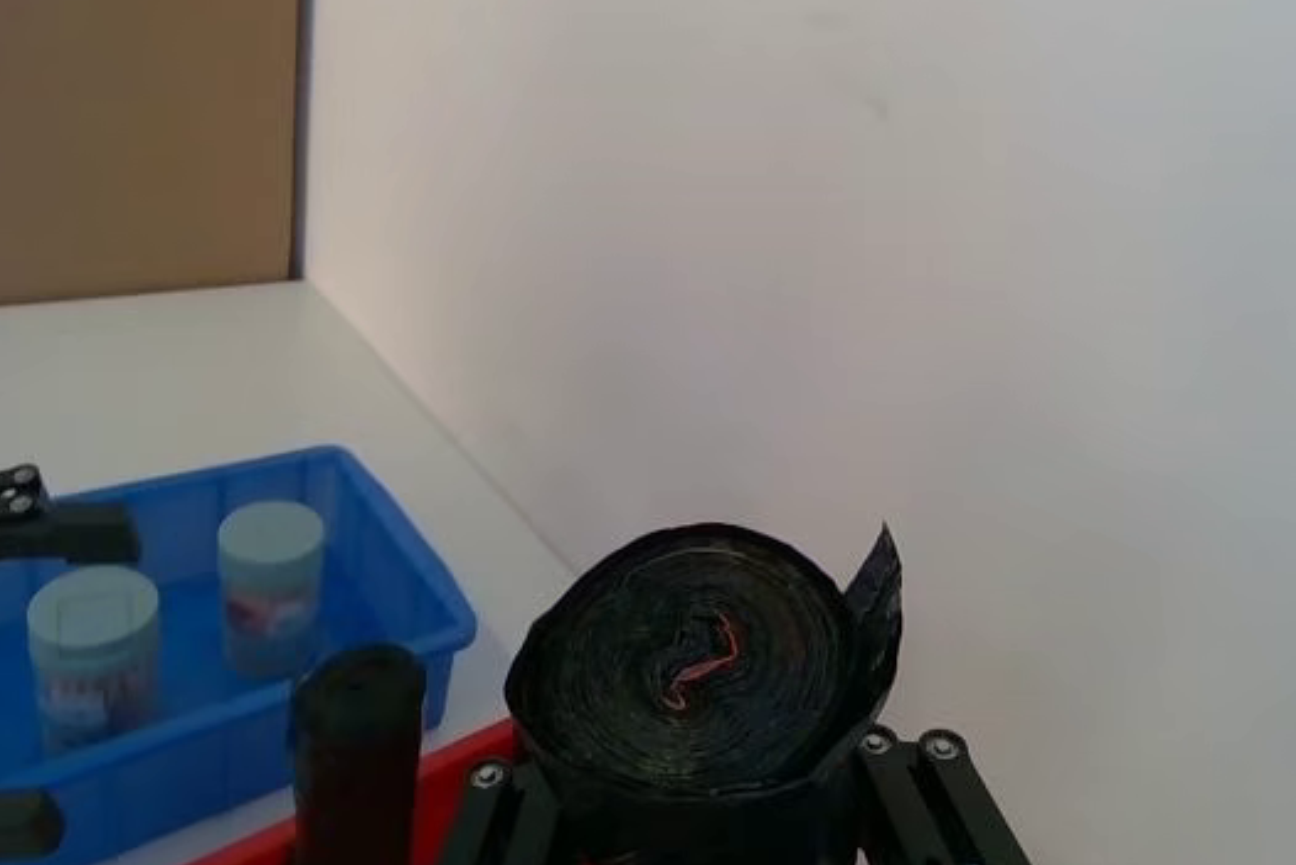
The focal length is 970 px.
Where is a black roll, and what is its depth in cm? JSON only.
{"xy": [698, 693], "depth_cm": 12.0}
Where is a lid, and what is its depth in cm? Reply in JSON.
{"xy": [94, 609], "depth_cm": 41.7}
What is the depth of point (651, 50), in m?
0.49
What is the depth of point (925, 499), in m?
0.41
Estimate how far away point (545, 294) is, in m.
0.61
